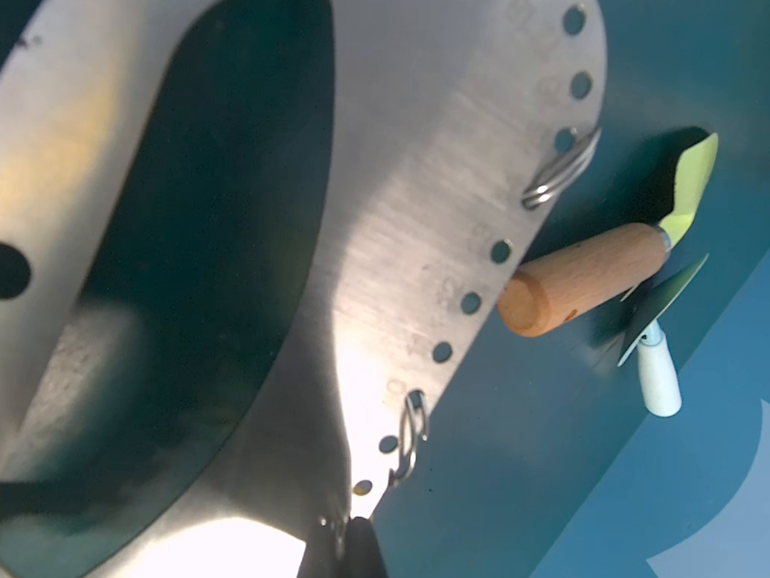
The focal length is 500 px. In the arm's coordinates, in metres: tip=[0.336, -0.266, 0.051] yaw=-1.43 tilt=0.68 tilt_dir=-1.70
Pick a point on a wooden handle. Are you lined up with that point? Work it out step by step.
Wooden handle: at (572, 279)
Spot straight below the gripper: (226, 402)
Gap right in the image ≈ 0.116 m
Gap up in the image ≈ -0.007 m (measured in the arm's xy plane; from this camera angle, the point appears above the landing spot)
Image right, in the arm's axes = (cos(yaw), sin(yaw)) = (cos(-1.43), sin(-1.43)) = (0.140, -0.990)
Image up, in the arm's axes = (-sin(yaw), cos(yaw)) = (0.990, 0.140)
Move = gap right · image right + gap up · image up = 0.116 · (0.140, -0.990) + (-0.007) · (0.990, 0.140) = (0.009, -0.116) m
Goal = tip + move = (0.336, -0.266) + (0.009, -0.116) = (0.345, -0.382) m
Length of the move = √(0.009² + (-0.116)²) = 0.116 m
Lined up (within 0.02 m)? 0.116 ≥ 0.02, so no
